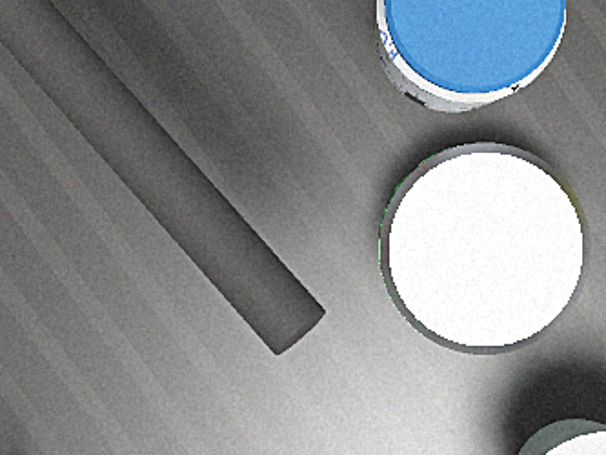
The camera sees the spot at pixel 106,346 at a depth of 0.613 m.
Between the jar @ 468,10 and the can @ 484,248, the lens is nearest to the jar.
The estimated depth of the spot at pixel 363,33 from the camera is 0.602 m.
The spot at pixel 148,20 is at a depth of 0.605 m.
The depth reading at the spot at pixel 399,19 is 0.471 m.
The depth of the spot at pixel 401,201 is 0.570 m.
